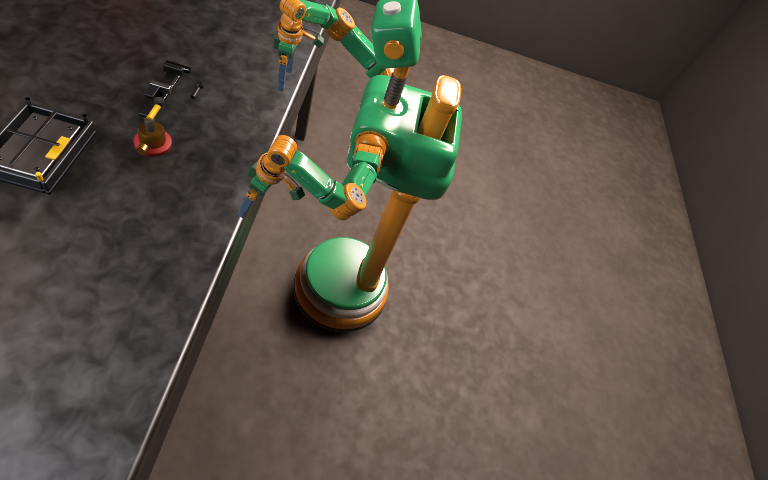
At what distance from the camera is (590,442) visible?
2254mm

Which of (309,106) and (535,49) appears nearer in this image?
(309,106)

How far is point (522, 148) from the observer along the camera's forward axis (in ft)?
10.736

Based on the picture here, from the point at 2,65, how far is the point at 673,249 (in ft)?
10.870

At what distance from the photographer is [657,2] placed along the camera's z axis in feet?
11.265

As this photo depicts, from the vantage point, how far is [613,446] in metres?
2.271

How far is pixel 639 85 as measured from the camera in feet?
12.895

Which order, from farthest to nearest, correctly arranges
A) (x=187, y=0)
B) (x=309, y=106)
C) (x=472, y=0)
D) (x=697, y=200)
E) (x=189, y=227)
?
(x=472, y=0) > (x=697, y=200) > (x=309, y=106) > (x=187, y=0) > (x=189, y=227)

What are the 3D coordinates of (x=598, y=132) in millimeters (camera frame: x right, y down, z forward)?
(1490, -747, 3576)

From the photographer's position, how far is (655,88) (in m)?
3.928

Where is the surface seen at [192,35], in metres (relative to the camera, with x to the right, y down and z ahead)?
(-0.661, -0.706, 1.776)

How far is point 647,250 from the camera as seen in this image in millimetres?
3030

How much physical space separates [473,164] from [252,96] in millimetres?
1694

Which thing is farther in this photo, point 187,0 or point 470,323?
point 470,323

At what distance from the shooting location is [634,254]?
298.4cm

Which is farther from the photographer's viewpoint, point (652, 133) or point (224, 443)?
point (652, 133)

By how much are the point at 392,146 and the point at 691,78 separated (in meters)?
3.252

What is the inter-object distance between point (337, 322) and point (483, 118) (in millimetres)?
1845

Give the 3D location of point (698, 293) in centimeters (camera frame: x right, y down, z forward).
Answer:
(179.3, 30.5, 293.5)

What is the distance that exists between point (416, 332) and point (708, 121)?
99.47 inches

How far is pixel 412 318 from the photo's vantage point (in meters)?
2.381

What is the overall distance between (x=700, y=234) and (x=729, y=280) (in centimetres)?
41.3

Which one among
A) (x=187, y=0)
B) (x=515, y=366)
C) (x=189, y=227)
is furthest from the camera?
(x=515, y=366)
